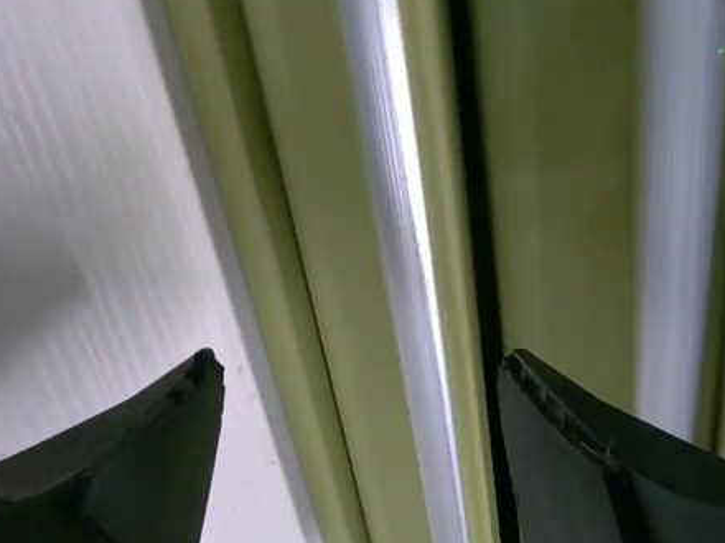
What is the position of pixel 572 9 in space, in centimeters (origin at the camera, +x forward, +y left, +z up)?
(12.2, -4.0, 5.0)

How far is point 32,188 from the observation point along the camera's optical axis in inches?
5.82

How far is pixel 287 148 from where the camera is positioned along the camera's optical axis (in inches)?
7.06

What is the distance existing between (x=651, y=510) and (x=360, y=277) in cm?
12.5

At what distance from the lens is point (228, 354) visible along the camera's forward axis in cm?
21.1

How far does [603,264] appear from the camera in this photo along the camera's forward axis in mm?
145

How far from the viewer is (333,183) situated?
0.174 meters

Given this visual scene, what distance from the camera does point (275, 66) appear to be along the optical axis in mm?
166

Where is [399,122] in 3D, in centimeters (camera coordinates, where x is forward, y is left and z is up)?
(14.5, -0.8, 3.4)

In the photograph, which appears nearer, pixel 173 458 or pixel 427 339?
pixel 173 458

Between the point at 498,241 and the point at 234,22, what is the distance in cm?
8.8

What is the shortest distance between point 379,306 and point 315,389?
0.051m

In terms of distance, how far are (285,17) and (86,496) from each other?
119 millimetres

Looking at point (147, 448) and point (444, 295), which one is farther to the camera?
point (444, 295)

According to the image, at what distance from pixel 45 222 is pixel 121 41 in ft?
0.163

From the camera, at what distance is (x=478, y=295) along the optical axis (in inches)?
6.77

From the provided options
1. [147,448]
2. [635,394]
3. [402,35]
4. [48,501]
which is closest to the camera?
[48,501]

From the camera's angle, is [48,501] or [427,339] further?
[427,339]

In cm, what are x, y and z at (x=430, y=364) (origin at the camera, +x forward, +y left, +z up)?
(17.9, -1.9, -2.6)

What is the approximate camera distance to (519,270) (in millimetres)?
159

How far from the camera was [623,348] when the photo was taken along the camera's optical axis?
0.153 meters

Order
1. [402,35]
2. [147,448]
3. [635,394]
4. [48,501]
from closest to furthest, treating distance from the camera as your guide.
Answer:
[48,501] → [147,448] → [402,35] → [635,394]

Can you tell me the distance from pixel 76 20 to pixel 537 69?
0.352ft
